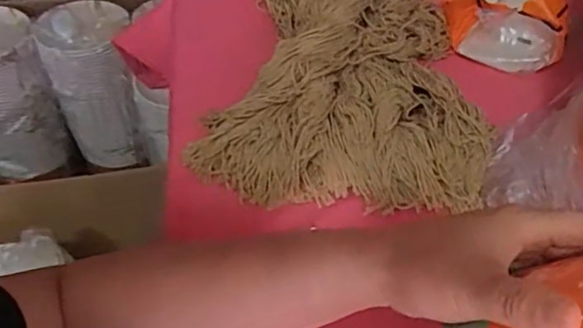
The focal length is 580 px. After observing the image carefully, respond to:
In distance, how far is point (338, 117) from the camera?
46.6cm

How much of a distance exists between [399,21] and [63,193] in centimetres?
57.7

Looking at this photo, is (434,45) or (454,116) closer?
(454,116)

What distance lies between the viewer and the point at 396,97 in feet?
1.54

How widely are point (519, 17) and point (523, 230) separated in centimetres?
36.0

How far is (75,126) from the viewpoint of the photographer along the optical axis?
123.2cm

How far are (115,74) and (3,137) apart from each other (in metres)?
0.27

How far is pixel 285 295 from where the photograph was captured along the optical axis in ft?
0.98

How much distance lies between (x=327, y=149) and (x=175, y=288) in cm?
17.3

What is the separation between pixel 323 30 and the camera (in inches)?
20.38

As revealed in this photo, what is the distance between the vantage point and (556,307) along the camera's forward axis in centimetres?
20.5

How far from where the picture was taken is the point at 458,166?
1.572 feet

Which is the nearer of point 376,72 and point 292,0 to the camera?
point 376,72

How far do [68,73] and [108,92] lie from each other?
3.02 inches

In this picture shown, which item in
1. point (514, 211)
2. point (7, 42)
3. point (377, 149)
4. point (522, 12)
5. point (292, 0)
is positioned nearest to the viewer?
point (514, 211)

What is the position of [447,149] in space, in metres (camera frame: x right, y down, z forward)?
(0.135, -0.012, 0.489)

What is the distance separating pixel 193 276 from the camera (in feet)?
1.06

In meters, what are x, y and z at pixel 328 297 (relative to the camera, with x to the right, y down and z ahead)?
(0.019, 0.066, 0.290)

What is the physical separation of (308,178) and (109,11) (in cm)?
83.7

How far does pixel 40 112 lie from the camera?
1.20m

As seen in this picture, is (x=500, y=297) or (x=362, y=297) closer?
(x=500, y=297)

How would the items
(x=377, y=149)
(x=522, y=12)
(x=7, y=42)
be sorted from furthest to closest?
(x=7, y=42) > (x=522, y=12) > (x=377, y=149)

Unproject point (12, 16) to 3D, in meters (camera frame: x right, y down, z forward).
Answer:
(-0.503, -0.273, 1.138)
